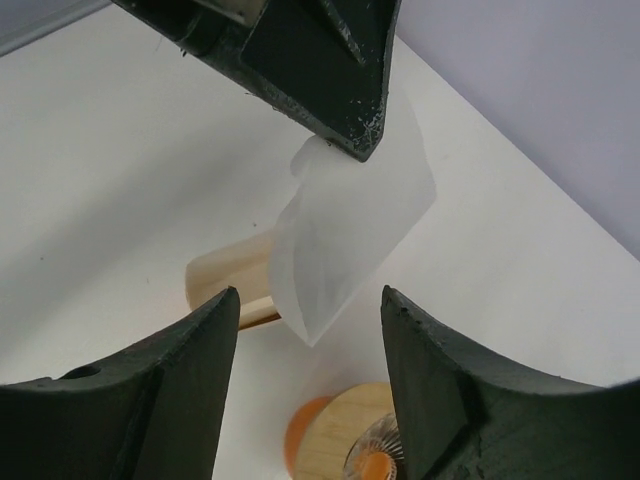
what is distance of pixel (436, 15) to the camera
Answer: The depth of pixel (436, 15) is 20.5 inches.
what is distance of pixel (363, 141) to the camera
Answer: The depth of pixel (363, 141) is 5.1 inches.
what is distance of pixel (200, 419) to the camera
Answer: The depth of pixel (200, 419) is 3.7 inches.
